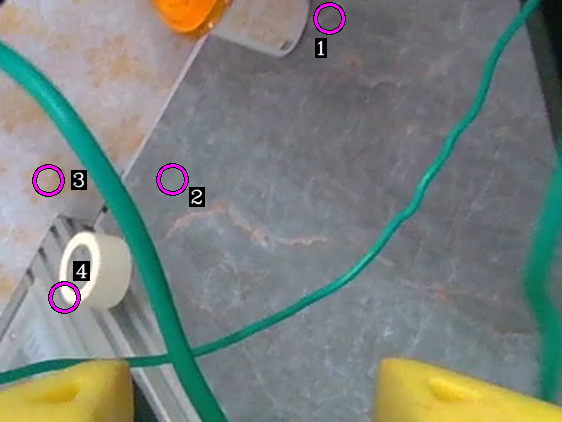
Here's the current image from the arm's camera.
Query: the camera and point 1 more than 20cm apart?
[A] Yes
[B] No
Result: [A]
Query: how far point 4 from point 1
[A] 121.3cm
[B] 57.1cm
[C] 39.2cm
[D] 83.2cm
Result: [C]
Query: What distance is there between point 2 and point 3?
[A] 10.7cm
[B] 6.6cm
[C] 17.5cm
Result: [C]
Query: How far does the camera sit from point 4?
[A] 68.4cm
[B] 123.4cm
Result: [A]
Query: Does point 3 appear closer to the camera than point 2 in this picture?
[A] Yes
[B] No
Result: [B]
